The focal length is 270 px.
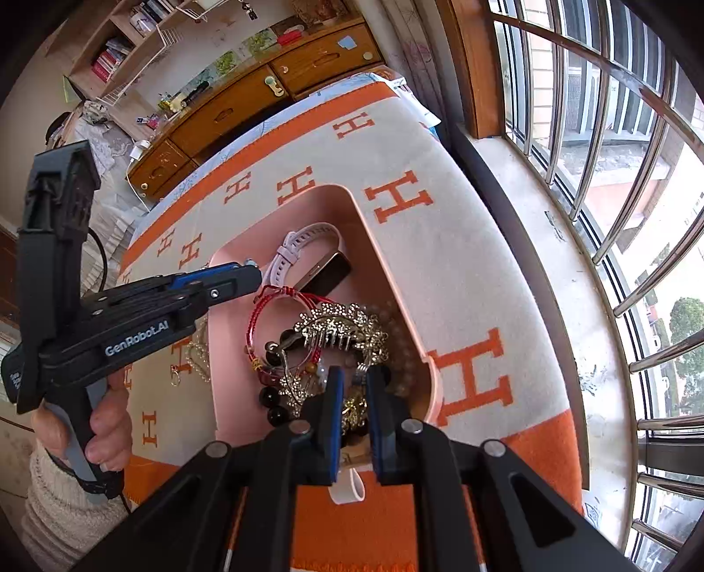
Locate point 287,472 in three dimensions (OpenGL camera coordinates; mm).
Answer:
(-16, -46, -54)

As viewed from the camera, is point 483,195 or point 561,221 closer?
point 561,221

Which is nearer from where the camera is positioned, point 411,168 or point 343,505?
point 343,505

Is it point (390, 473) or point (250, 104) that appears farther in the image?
point (250, 104)

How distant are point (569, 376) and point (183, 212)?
79.1 cm

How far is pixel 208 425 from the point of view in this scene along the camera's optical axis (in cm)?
19.3

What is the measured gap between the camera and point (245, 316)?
8.21 inches

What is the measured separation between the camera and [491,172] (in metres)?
0.608

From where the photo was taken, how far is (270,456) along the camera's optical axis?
2.35 inches

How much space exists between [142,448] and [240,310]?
10.13 inches

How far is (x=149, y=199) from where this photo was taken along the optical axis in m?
0.989

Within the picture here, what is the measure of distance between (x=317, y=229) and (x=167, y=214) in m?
0.421

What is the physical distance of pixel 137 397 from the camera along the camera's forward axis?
258 mm

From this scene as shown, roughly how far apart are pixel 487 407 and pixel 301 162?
11.95 inches

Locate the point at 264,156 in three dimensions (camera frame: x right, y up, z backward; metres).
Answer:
(-0.125, 0.188, -0.344)

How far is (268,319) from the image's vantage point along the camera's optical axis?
0.659 feet

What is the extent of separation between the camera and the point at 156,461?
0.661ft
